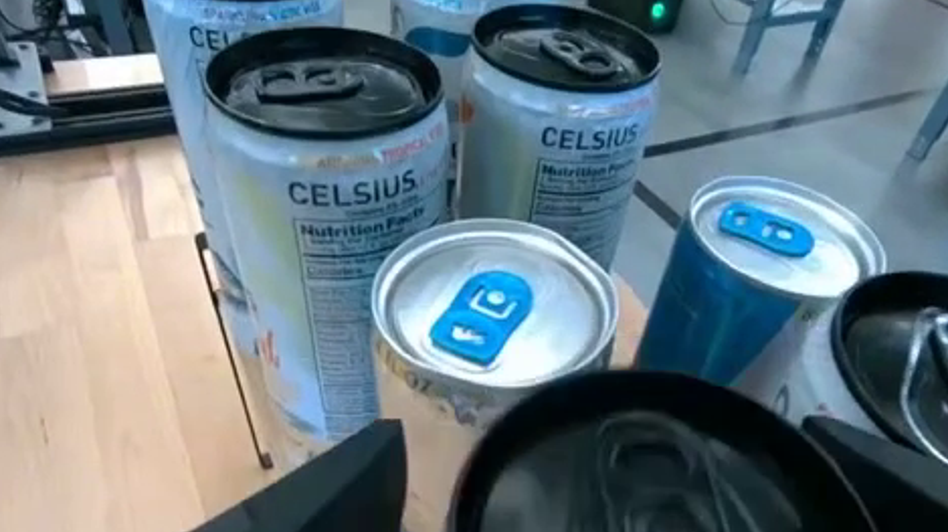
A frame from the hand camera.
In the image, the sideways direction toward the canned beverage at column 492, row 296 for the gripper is left.
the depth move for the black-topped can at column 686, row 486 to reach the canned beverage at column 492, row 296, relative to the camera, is farther
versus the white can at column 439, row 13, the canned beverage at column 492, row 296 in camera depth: closer
